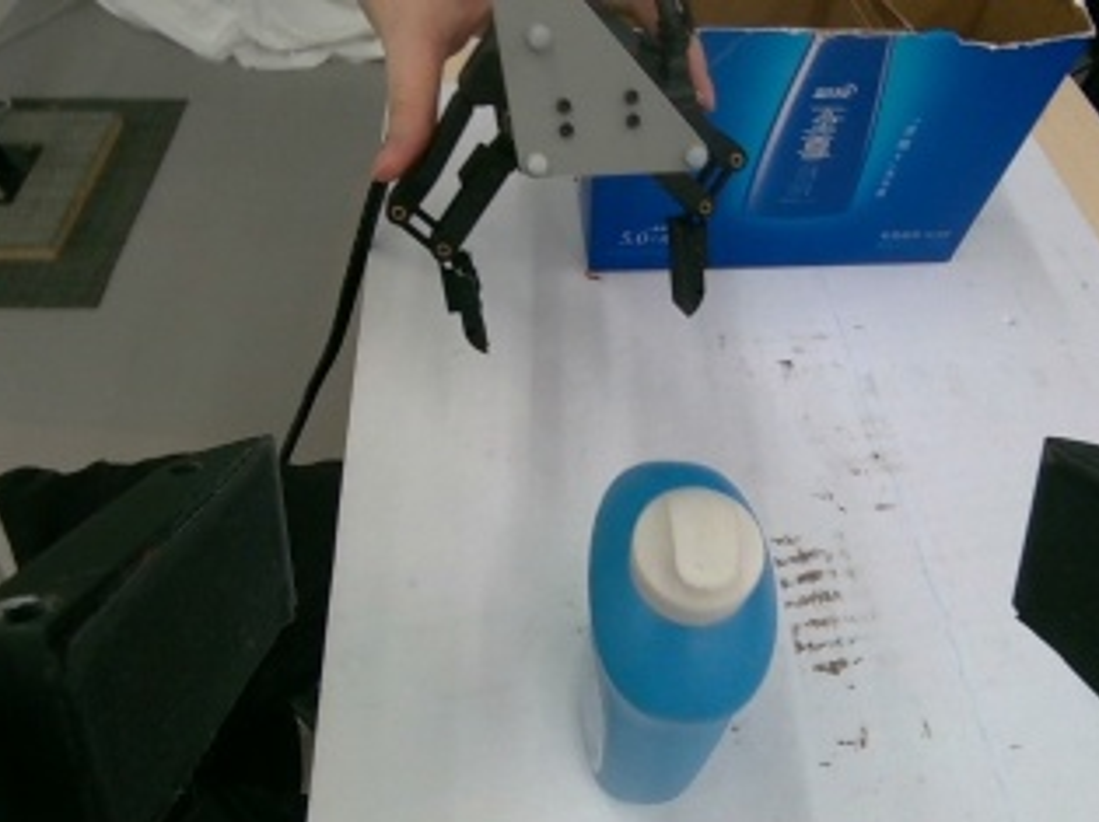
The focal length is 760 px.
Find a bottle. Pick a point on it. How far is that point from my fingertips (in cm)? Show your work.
Where the fingertips would meet: pixel (640, 463), depth ≈ 11.2 cm
Bottle: pixel (680, 648), depth ≈ 19.2 cm
Ahead = object depth − fingertip depth = 19.2 − 11.2 = 8.0 cm
Right of the fingertips ≈ 1.7 cm
Down from the fingertips ≈ 5.1 cm
Straight-line distance = √(ahead² + right² + down²) = √(8.0² + 1.7² + 5.1²) = 9.6 cm
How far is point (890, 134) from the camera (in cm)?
41.6
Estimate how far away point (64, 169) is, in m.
1.46
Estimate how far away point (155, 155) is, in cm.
152.4
